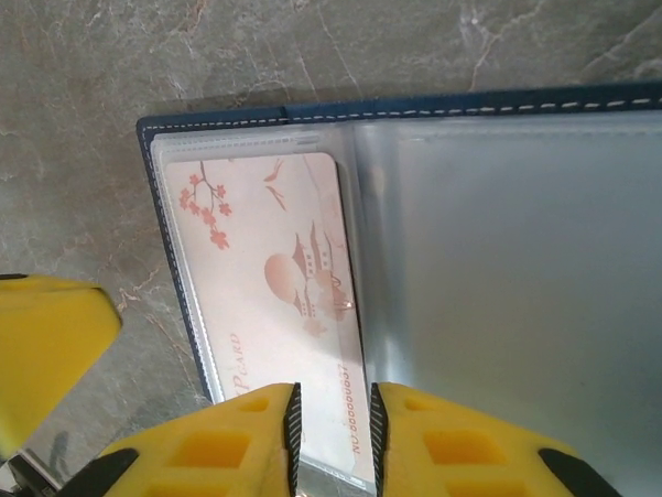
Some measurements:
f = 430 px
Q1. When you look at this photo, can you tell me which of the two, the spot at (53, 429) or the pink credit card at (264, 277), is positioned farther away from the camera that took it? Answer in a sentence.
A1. The farther one is the spot at (53, 429).

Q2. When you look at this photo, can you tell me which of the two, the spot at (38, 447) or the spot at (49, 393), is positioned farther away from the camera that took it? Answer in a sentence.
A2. The farther one is the spot at (38, 447).

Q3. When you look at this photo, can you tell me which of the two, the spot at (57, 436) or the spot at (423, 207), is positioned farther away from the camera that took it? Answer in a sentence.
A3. The farther one is the spot at (57, 436).

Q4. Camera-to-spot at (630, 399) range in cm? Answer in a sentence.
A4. Its depth is about 7.9 cm.

